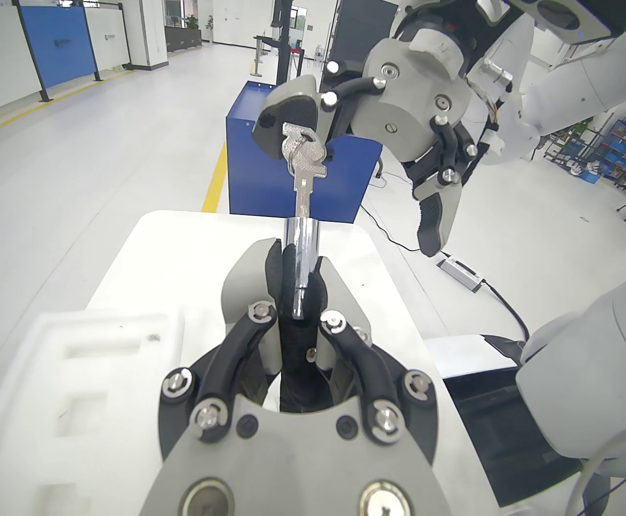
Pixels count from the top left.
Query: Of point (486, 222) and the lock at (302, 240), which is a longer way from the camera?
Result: point (486, 222)
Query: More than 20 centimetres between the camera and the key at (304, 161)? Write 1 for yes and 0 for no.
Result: 0
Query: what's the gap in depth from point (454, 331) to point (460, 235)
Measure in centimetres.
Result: 71.9
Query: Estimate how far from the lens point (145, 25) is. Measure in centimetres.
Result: 393.3
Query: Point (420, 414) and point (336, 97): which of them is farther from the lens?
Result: point (336, 97)
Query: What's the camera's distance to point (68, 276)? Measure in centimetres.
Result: 107.7
